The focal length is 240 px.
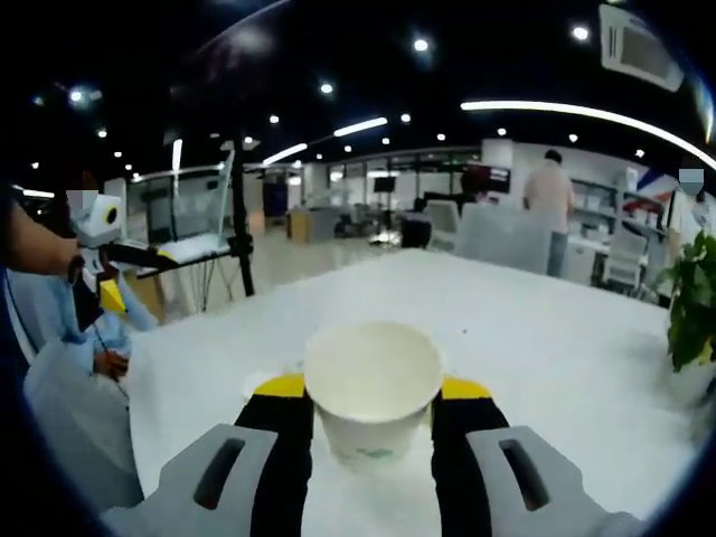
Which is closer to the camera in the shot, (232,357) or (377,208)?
(232,357)

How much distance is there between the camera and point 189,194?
4.599m

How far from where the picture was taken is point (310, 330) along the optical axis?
1.497ft

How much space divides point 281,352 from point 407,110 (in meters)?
4.622

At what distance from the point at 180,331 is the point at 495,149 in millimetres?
5599

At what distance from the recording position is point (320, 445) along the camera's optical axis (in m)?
0.210

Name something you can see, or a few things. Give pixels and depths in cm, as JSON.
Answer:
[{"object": "upright paper cup", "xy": [373, 386], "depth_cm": 8.4}, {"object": "white table", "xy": [559, 336], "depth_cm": 38.5}]

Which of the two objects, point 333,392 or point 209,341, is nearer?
point 333,392

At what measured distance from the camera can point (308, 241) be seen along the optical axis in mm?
5230

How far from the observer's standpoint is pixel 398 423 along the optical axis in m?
0.073

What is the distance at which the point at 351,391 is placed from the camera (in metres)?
0.081

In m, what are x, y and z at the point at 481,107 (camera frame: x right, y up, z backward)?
(1.677, 2.469, -2.649)

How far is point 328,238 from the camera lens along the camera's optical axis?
558.5 centimetres

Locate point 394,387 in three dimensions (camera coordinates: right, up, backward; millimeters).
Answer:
(9, -44, -83)

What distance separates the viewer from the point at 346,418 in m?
0.070

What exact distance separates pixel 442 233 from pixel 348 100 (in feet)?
9.766

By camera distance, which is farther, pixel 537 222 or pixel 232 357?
pixel 537 222

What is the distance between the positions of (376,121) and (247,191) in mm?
3879
